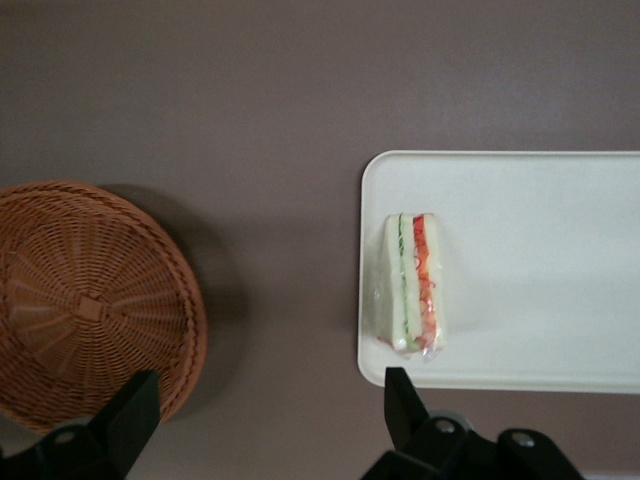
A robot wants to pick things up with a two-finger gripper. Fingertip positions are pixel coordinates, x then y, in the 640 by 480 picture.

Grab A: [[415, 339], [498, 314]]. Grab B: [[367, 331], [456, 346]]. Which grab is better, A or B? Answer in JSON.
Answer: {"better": "B", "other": "finger_hits_object"}

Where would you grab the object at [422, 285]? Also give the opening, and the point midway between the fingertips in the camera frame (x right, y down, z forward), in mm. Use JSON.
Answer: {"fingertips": [[383, 310], [449, 319]], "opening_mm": 62, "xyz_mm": [87, 65, 362]}

